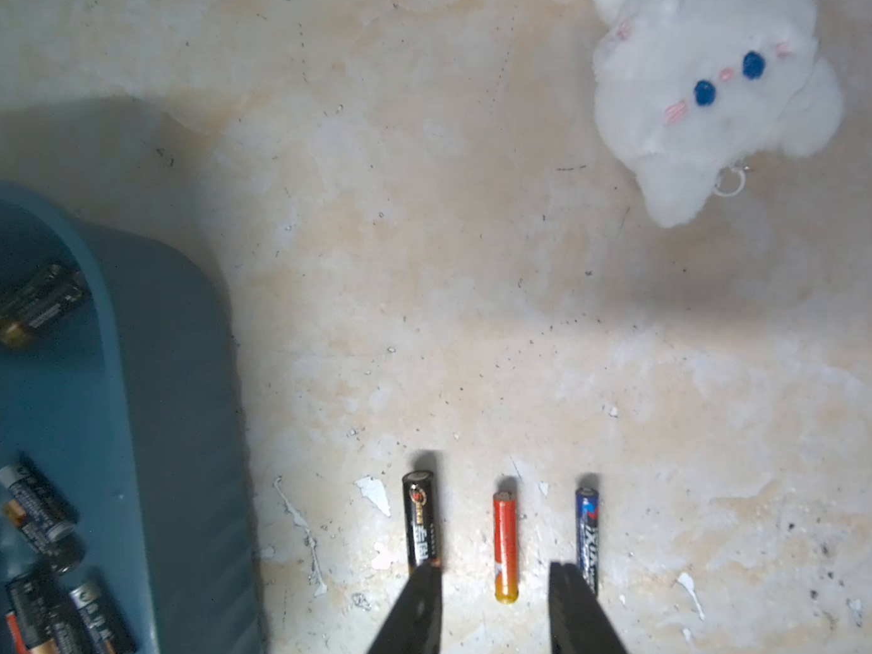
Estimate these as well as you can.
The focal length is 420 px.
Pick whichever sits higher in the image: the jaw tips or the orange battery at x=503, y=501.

The orange battery at x=503, y=501

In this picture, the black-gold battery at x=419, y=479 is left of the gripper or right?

Left

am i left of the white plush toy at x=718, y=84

Yes

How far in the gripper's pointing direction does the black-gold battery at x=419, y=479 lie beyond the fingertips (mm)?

77mm

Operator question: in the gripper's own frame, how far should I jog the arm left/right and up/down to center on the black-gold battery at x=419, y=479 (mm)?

29mm left; 40mm down

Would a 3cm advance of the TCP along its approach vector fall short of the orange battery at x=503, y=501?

Yes

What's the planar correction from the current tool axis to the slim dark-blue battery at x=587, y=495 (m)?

0.042m right; 0.042m down

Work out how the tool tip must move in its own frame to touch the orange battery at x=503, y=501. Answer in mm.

7mm right; 47mm down; 73mm forward

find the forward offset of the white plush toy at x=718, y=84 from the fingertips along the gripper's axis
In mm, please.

92mm

